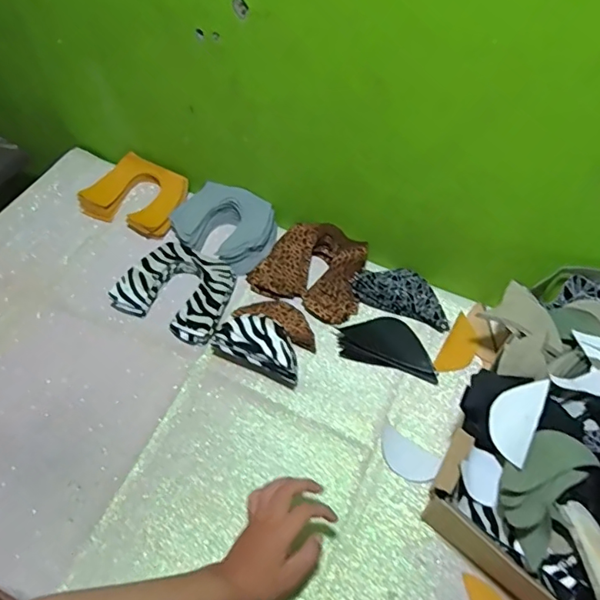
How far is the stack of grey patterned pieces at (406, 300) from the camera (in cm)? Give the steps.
Edge pixels: (351, 281), (446, 317)
Real span ≈ 15.1 cm
Apparent span = √((446 − 351)² + (317 − 281)²) = 102 px
Focal length ≈ 520 px
Distance from the camera = focal length × real span ÷ apparent span = 520 × 15.1 ÷ 102 = 77.0 cm
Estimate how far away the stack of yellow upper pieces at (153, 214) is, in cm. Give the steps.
Edge pixels: (80, 190), (168, 231)
Real span ≈ 15.8 cm
Apparent span = √((168 − 80)² + (231 − 190)²) = 97 px
Distance from the camera = focal length × real span ÷ apparent span = 520 × 15.8 ÷ 97 = 84.7 cm
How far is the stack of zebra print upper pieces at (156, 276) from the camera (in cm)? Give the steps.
Edge pixels: (116, 281), (215, 330)
Real span ≈ 16.1 cm
Apparent span = √((215 − 116)² + (330 − 281)²) = 110 px
Distance from the camera = focal length × real span ÷ apparent span = 520 × 16.1 ÷ 110 = 76.1 cm
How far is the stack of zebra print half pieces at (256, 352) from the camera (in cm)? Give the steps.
Edge pixels: (211, 338), (297, 378)
Real span ≈ 12.8 cm
Apparent span = √((297 − 211)² + (378 − 338)²) = 95 px
Distance from the camera = focal length × real span ÷ apparent span = 520 × 12.8 ÷ 95 = 70.1 cm
